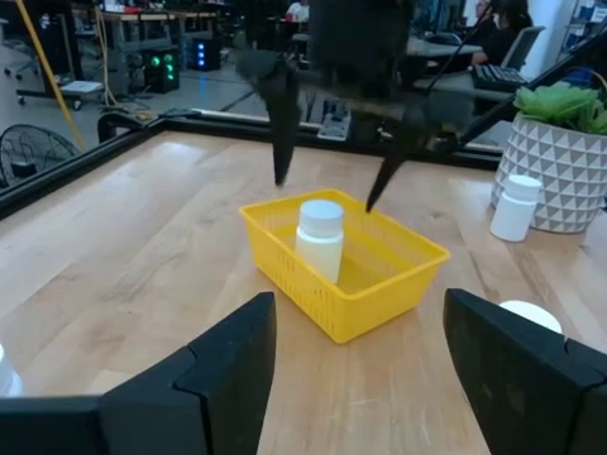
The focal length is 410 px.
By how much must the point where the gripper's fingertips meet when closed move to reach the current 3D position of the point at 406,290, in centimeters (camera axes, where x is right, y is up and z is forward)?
(6.8, -3.0, 21.5)

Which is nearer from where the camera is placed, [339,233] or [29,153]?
[339,233]

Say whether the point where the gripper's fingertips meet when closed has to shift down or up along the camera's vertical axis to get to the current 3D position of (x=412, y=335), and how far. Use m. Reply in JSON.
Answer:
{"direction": "down", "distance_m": 0.069}

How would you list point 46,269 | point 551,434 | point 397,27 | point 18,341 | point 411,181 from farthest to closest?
point 411,181
point 46,269
point 18,341
point 397,27
point 551,434

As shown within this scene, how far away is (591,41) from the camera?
60.4 centimetres

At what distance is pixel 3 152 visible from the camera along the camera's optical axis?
1830 mm

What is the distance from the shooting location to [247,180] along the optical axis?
609 mm

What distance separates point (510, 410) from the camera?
0.243 feet

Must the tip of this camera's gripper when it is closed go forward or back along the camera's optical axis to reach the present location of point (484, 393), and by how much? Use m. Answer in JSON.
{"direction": "back", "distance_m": 0.026}

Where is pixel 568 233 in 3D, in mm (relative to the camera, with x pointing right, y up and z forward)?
(352, -7, 526)

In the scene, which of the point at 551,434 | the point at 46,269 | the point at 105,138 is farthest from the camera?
the point at 105,138

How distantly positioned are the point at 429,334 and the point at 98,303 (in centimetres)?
27.5

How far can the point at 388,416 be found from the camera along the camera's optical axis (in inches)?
10.31

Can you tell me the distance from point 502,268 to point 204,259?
31.7 cm

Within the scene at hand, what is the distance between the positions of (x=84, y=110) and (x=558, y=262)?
379.1 cm

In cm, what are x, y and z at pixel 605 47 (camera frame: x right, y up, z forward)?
(45.1, 27.0, 59.1)

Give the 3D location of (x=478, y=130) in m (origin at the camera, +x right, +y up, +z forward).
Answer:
(0.319, 0.176, 0.732)

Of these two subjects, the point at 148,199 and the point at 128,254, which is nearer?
the point at 128,254

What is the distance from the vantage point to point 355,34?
25.5 cm

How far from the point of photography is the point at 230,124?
0.826 m

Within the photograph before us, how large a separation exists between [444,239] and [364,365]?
240 millimetres

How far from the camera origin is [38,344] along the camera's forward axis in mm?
298

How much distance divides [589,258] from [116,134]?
0.760m

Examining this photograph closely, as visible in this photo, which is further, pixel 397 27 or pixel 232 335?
pixel 397 27

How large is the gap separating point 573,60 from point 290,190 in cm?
49.7

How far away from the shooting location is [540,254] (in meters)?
0.469

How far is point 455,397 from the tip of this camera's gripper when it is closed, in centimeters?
21.6
